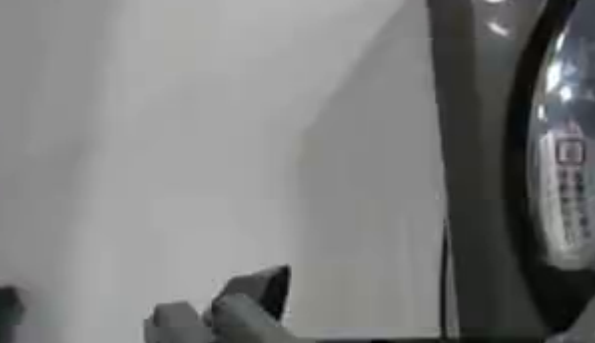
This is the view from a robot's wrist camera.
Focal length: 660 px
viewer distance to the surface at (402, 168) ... 55.7 in
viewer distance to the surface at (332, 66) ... 57.3 in
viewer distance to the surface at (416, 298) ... 55.2 in
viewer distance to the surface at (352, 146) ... 56.8 in
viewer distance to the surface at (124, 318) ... 61.0 in
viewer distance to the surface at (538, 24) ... 23.3 in
